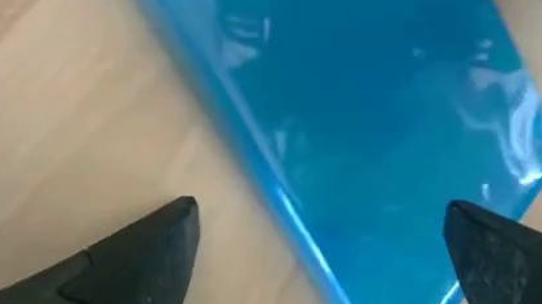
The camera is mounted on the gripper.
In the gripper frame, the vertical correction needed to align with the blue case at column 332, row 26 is 0.048 metres up.
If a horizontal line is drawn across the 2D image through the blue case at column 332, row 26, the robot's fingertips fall below it.
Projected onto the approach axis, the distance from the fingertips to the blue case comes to 0.044 metres.
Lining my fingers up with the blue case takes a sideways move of 0.007 metres right.
